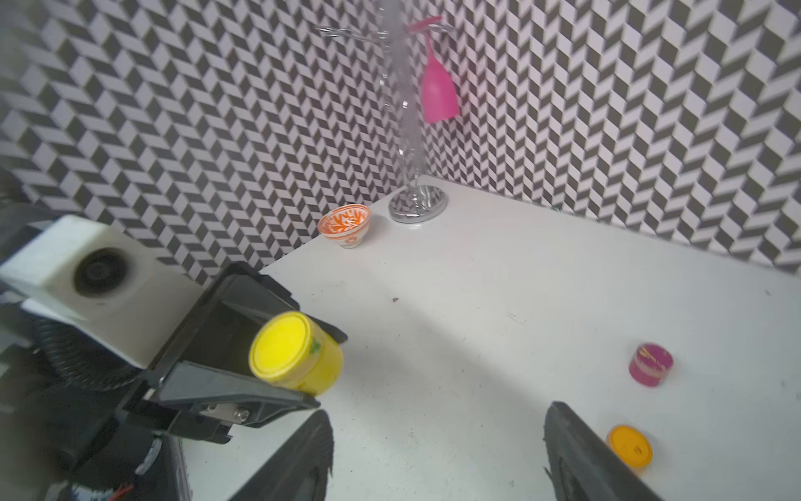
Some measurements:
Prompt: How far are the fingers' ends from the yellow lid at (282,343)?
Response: The yellow lid at (282,343) is 3.2 in away.

